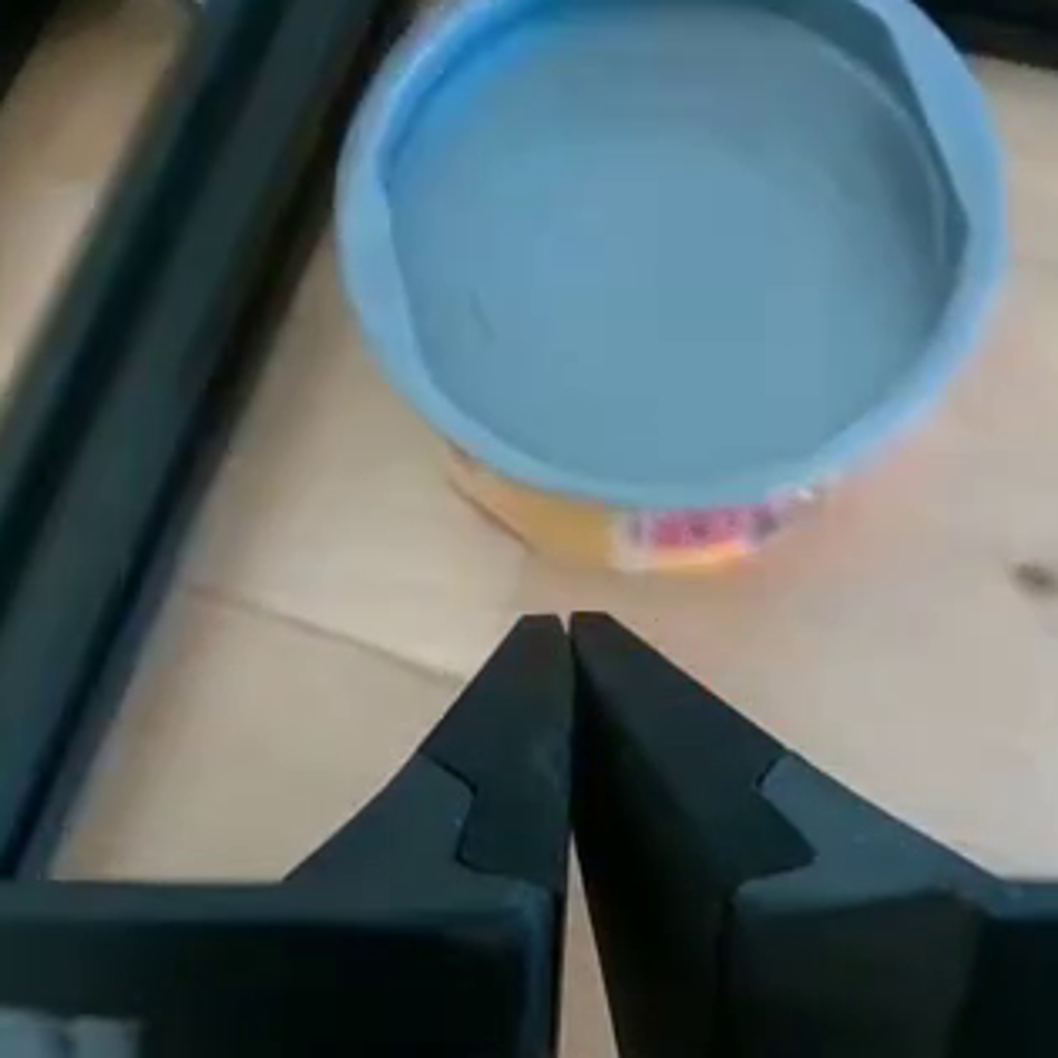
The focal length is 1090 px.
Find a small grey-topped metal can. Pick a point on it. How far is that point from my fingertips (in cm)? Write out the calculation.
Where the fingertips would meet: at (553, 665), depth ≈ 11.0 cm
Small grey-topped metal can: at (670, 166), depth ≈ 11.0 cm
Ahead = object depth − fingertip depth = 11.0 − 11.0 = 0.0 cm
Right of the fingertips ≈ 1.2 cm
Down from the fingertips ≈ -5.0 cm
Distance = √(ahead² + right² + down²) = √(0.0² + 1.2² + (-5.0)²) = 5.1 cm
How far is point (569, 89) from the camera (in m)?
0.114
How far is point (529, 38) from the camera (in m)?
0.116
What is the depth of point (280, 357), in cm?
14.2
